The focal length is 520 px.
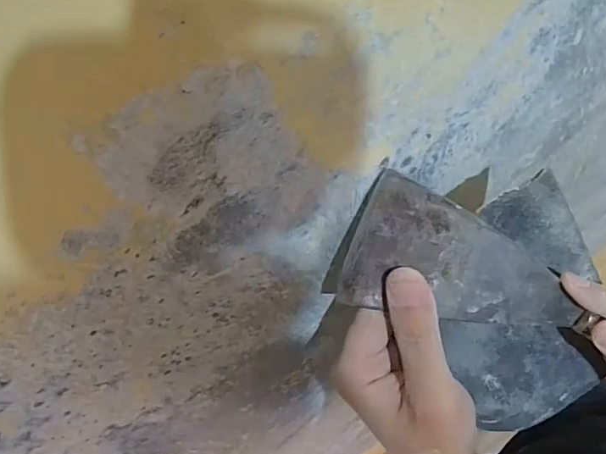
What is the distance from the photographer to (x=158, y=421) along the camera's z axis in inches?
10.24

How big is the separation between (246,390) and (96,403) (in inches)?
4.90

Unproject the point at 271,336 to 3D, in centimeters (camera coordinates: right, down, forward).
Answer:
(-1.8, 5.8, 28.0)

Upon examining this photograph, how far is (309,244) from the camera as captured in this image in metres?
0.23

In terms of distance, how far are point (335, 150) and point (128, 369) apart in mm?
121

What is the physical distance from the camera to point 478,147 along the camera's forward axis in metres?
0.26

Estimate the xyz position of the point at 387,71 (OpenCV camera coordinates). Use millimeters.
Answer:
(26, -53, 171)

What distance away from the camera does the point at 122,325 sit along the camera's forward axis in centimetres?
18.4

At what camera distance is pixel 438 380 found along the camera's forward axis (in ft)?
0.76

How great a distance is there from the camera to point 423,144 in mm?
223

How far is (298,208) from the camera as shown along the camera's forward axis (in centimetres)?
20.4

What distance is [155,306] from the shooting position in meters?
0.19

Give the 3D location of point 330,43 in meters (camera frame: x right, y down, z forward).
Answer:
(0.005, -0.053, 0.145)

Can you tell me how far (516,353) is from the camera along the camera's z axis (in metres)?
0.26

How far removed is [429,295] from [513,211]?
57 mm
